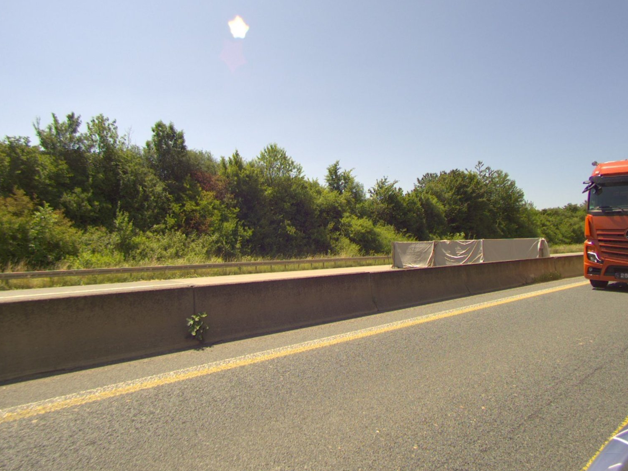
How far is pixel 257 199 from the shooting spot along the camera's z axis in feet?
123

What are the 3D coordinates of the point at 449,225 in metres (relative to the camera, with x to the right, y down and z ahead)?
(19.50, -1.45, 61.39)

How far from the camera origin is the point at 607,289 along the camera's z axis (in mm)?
12205

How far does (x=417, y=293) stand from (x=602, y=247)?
6.68m

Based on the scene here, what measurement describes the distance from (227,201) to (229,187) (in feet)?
5.04

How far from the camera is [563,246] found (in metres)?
70.8

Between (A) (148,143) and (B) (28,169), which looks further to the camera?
(A) (148,143)

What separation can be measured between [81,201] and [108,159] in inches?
228

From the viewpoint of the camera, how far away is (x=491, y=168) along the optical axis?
74870mm

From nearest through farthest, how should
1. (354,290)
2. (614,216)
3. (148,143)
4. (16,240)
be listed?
(354,290) < (614,216) < (16,240) < (148,143)

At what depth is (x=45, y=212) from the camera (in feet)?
75.2

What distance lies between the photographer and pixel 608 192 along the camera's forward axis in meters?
13.8

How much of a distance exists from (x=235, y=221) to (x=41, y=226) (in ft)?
46.4

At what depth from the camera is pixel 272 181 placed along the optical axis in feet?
135

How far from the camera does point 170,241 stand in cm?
2961

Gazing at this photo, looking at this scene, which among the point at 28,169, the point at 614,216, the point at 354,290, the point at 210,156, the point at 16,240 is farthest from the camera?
the point at 210,156

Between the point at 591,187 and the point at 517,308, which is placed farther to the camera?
the point at 591,187

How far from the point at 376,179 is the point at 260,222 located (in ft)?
76.0

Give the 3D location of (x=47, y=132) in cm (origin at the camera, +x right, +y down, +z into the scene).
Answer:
(-2019, -749, 3043)

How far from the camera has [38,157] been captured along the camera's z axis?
27698 millimetres

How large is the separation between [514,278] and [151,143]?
33.2 meters

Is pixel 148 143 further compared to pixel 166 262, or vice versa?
pixel 148 143

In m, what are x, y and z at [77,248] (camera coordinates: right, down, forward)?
(-14.23, 0.73, 24.31)
